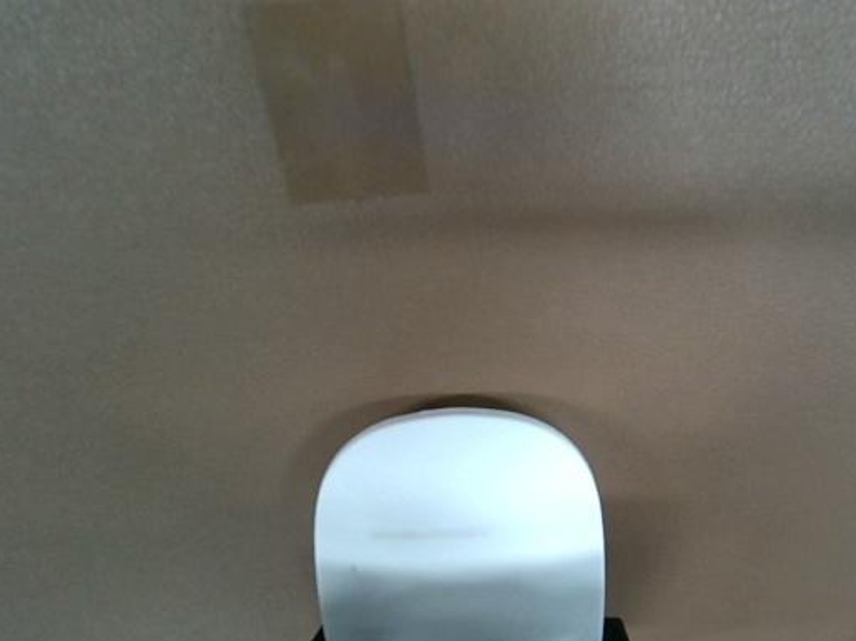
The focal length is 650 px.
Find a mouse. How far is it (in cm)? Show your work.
Position in the image: (459, 532)
Edge pixels: (318, 593), (604, 593)
Span in pixels = 604 - 318 = 286 px
Physical span ≈ 6.0 cm
Depth = focal length · physical span / span in pixels = 650 · 6.0 / 286 = 13.6 cm
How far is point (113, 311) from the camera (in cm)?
11.9
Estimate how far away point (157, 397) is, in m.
0.127
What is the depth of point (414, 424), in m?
0.124
